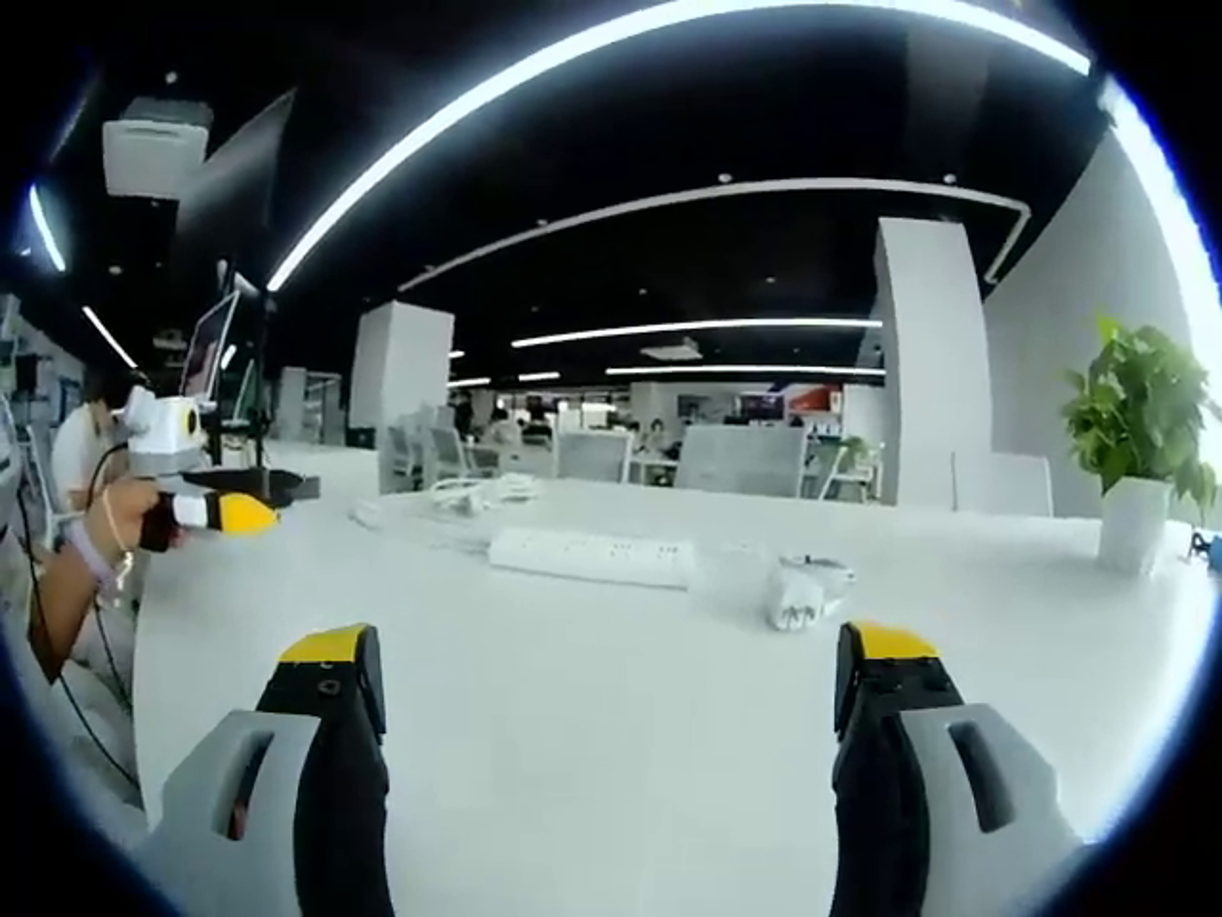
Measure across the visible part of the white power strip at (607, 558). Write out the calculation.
Real span ~ 20.2 cm
Edge pixels: (489, 547), (695, 567)
Apparent span = sqrt((695 - 489)**2 + (567 - 547)**2) = 207 px
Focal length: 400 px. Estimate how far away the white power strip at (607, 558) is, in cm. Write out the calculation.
Distance = focal length * real span / apparent span = 400 * 20.2 / 207 = 39.0 cm
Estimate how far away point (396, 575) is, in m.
0.339
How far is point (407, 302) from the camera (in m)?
4.531
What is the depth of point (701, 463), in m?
1.395
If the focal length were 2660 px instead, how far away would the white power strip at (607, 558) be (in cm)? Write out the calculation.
Distance = focal length * real span / apparent span = 2660 * 20.2 / 207 = 259.6 cm
